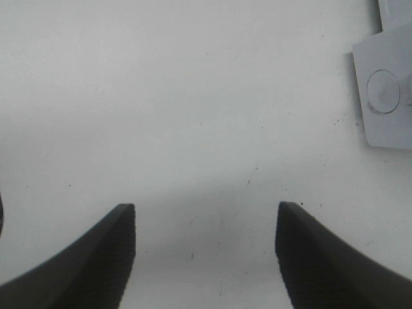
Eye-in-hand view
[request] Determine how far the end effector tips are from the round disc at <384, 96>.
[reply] About 21.3 cm straight-line.
